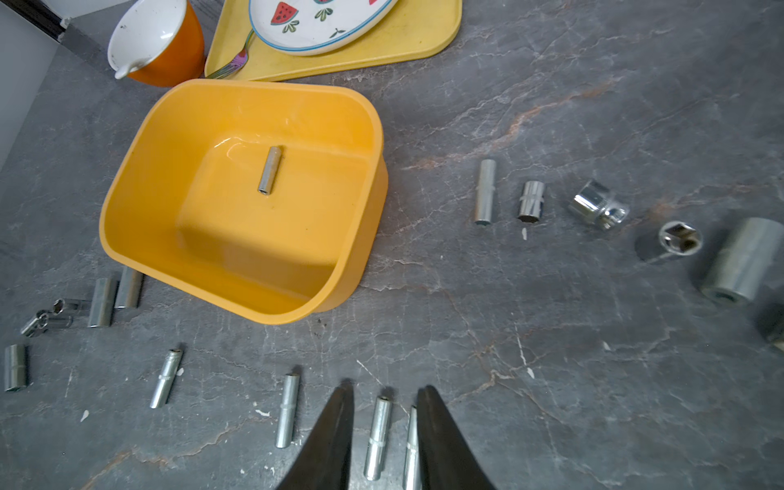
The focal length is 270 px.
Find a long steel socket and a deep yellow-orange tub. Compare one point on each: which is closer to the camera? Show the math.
Long steel socket: pixel (292, 378), depth ≈ 21.4 cm
Deep yellow-orange tub: pixel (270, 256), depth ≈ 25.5 cm
Comparison: 21.4 < 25.5
Answer: long steel socket
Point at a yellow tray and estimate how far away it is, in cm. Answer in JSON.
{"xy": [417, 29], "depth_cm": 27.6}
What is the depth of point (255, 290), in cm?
24.3
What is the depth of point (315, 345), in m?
0.226
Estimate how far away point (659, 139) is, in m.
0.196
